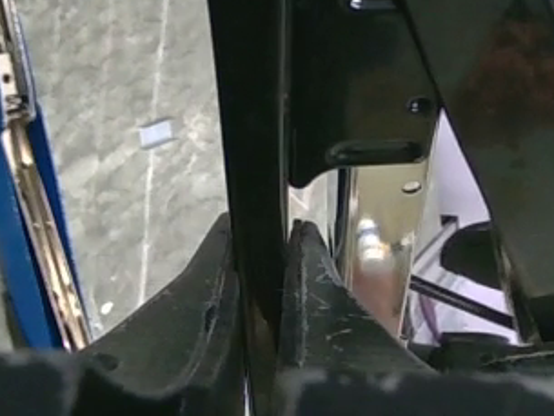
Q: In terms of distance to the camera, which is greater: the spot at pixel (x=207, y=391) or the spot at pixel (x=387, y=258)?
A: I'd go with the spot at pixel (x=387, y=258).
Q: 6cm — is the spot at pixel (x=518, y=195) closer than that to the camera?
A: No
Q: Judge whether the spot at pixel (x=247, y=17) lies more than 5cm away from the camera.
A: Yes
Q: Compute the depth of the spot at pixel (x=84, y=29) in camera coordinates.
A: 35.8cm from the camera.
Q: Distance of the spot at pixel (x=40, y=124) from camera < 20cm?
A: No
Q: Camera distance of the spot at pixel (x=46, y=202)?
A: The depth is 31.1cm.
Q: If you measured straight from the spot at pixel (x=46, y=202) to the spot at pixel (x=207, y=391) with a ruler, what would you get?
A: It comes to 26.3cm.
